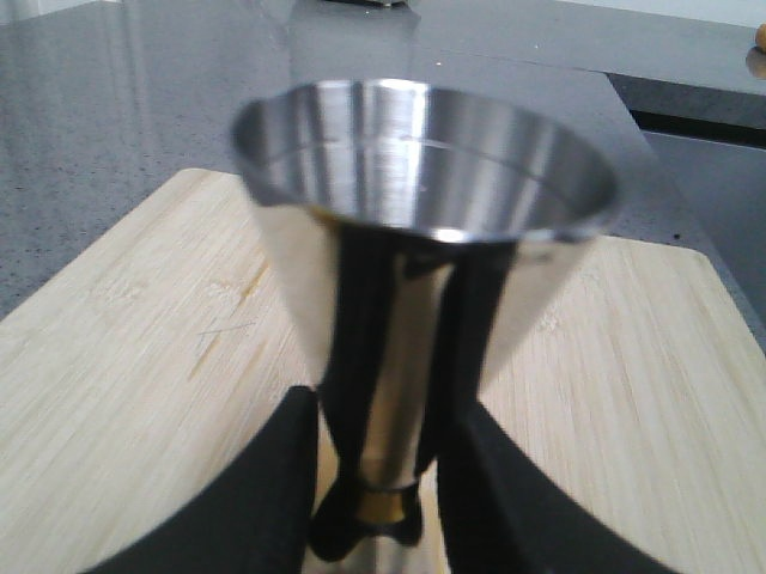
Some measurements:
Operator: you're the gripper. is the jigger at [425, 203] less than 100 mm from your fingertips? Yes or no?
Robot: yes
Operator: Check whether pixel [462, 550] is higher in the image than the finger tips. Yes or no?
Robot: no
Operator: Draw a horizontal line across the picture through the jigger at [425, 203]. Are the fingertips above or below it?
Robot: below
